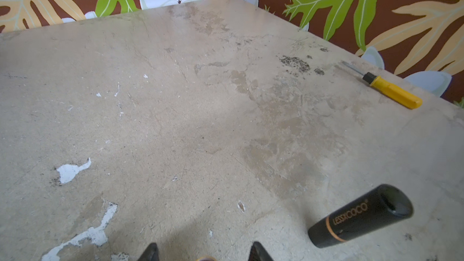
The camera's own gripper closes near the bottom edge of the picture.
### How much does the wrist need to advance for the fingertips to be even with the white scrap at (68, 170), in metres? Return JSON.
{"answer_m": 0.091}

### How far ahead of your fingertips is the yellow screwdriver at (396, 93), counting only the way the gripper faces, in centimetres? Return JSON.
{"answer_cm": 24.9}

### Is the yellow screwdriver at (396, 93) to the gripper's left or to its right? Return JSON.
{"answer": "right"}

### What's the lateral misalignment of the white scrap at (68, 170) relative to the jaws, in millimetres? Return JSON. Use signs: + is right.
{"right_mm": -136}

